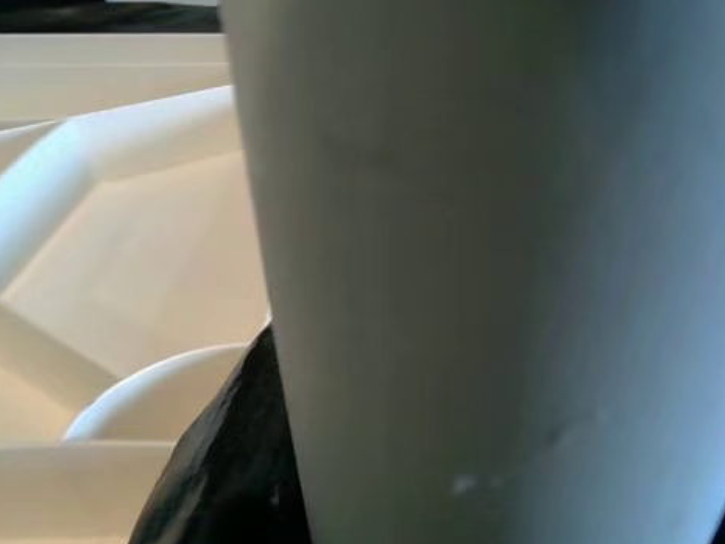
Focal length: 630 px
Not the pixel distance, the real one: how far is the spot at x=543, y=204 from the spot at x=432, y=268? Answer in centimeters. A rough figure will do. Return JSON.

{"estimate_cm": 1}

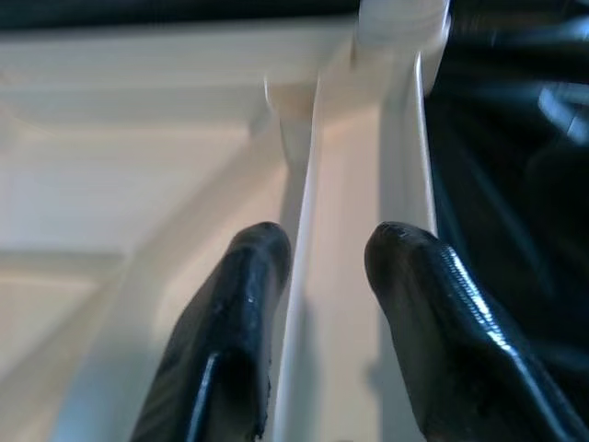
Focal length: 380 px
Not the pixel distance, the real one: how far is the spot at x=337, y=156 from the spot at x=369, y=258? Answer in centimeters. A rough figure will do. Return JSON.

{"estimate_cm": 10}

